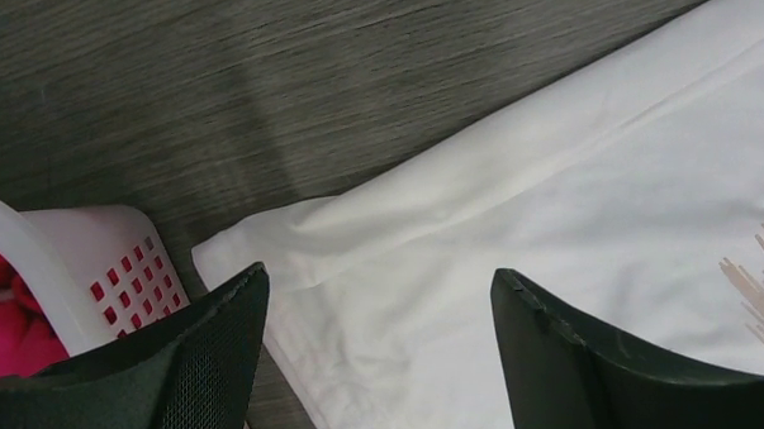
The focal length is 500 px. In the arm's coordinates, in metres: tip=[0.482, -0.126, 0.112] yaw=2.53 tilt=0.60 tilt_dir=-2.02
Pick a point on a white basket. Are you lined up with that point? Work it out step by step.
White basket: at (94, 265)
Spot straight below the gripper: (406, 200)
Gap right in the picture ≈ -0.112 m
Gap up in the picture ≈ -0.011 m
Picture right, in the arm's axes = (cos(yaw), sin(yaw)) = (cos(2.53), sin(2.53)) = (-0.819, 0.574)
Picture up, in the arm's axes = (-sin(yaw), cos(yaw)) = (-0.574, -0.819)
Move = gap right × picture right + gap up × picture up = -0.112 × (-0.819, 0.574) + (-0.011) × (-0.574, -0.819) = (0.098, -0.055) m
Goal = tip + move = (0.482, -0.126) + (0.098, -0.055) = (0.580, -0.181) m
Length of the move = √(0.098² + (-0.055)²) = 0.112 m
Lined up (within 0.02 m)? 0.112 ≥ 0.02, so no
